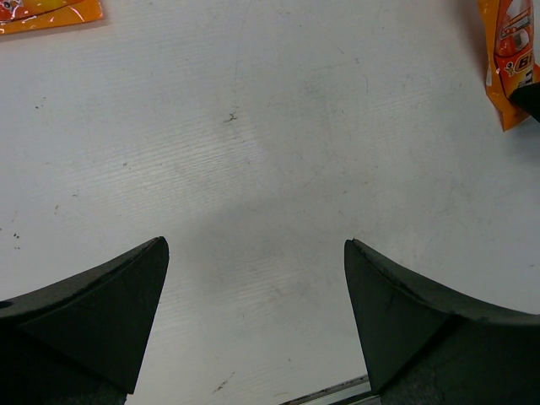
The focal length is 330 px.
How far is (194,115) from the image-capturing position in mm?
308

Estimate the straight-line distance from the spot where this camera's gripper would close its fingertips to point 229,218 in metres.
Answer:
0.171

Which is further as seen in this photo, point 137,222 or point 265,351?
point 265,351

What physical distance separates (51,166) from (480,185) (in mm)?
425

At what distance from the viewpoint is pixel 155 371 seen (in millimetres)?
314

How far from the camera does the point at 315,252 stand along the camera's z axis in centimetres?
33.0

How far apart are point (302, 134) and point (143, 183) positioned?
157mm

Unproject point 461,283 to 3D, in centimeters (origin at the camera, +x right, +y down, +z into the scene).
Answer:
(20.9, 8.3, 35.4)

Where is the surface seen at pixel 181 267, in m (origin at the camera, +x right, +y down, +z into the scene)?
(-0.082, 0.058, 0.313)

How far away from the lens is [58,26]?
0.283 m

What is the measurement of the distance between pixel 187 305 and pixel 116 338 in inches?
8.88

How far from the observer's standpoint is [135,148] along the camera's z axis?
0.992 ft

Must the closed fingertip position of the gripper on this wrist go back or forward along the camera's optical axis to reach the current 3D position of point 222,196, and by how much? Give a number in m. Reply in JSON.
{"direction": "forward", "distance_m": 0.166}

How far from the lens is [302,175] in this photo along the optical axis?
12.79 inches

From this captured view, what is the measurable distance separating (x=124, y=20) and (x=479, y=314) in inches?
13.53

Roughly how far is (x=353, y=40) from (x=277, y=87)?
92mm

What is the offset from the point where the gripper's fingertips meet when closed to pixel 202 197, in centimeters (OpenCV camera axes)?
(-5.7, -2.5, 16.3)

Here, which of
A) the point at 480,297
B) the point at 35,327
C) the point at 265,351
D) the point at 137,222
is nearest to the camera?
the point at 35,327

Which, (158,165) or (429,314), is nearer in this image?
(429,314)

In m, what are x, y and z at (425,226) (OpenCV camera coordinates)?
(0.165, 0.021, 0.345)

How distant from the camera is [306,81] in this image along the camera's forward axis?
0.321 meters

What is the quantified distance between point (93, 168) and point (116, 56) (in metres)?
0.103

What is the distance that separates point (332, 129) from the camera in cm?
32.7

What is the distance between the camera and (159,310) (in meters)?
0.312

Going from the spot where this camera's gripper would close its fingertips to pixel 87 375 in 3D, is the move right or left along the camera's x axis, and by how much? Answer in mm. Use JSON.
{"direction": "left", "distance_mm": 41}

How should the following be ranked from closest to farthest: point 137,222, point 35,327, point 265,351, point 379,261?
1. point 35,327
2. point 379,261
3. point 137,222
4. point 265,351
